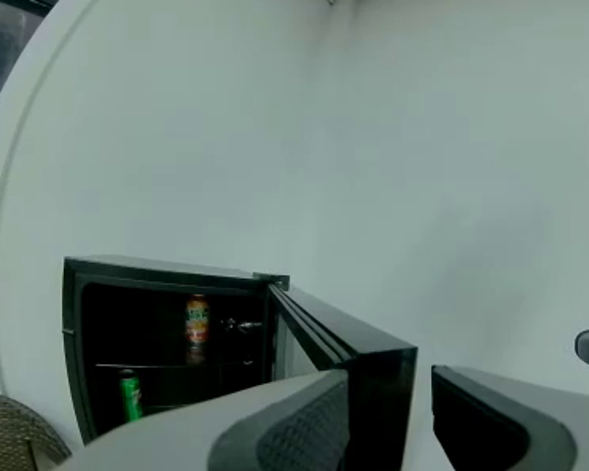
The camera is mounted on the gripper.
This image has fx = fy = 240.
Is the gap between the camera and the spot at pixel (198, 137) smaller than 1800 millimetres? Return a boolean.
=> True
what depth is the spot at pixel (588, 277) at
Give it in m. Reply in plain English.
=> From the viewpoint of this photo, the spot at pixel (588, 277) is 0.270 metres away.
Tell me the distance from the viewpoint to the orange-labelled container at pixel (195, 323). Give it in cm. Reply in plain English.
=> The orange-labelled container at pixel (195, 323) appears at a camera distance of 56.1 centimetres.
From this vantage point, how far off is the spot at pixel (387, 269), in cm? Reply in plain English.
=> The spot at pixel (387, 269) sits 68.4 centimetres from the camera.
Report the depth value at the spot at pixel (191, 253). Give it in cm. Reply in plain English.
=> The spot at pixel (191, 253) sits 80.9 centimetres from the camera.
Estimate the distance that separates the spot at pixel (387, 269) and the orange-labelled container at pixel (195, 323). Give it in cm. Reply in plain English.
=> A string stretched from the spot at pixel (387, 269) to the orange-labelled container at pixel (195, 323) would measure 53.7 centimetres.
